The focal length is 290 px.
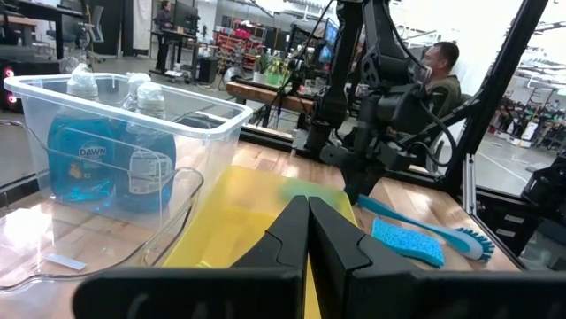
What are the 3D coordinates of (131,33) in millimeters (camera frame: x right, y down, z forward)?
(-2311, -1929, 4259)

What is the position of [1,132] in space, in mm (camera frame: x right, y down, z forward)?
(-2098, -217, 2097)

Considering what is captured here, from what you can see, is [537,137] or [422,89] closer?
[422,89]

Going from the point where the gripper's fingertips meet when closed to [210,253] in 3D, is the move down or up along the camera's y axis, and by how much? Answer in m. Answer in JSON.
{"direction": "down", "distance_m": 0.094}

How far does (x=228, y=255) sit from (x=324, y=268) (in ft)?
0.981

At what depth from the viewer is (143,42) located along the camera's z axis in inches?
172.22

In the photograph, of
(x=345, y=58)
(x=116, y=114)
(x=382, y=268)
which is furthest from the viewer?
(x=345, y=58)

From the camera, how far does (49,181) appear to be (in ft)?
1.216

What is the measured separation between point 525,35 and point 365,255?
87.9 cm

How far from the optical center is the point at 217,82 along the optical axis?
4.354 metres

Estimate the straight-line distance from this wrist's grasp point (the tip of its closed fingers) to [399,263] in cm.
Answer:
5.1

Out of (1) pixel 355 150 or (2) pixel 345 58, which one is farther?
(2) pixel 345 58

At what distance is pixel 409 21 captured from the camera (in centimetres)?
388.1

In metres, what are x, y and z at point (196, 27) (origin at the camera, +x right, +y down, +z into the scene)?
(-1.347, -2.049, 4.331)

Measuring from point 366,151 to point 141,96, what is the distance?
361 millimetres

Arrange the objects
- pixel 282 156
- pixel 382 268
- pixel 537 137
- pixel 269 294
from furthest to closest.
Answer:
pixel 537 137
pixel 282 156
pixel 382 268
pixel 269 294

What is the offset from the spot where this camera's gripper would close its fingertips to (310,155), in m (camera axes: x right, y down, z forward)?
(0.062, -0.037, 0.698)

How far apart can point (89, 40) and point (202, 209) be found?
4.268 m

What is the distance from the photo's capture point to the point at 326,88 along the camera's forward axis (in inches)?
27.77

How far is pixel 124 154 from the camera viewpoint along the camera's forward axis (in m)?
0.344

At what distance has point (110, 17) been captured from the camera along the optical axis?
402.4 cm

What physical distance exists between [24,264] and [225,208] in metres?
0.233

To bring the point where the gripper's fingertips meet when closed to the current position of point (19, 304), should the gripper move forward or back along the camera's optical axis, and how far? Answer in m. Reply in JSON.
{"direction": "forward", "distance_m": 0.128}

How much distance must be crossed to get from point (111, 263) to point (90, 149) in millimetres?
138

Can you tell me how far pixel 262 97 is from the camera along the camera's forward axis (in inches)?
78.85

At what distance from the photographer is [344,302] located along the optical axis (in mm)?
65

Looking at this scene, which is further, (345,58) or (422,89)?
(345,58)
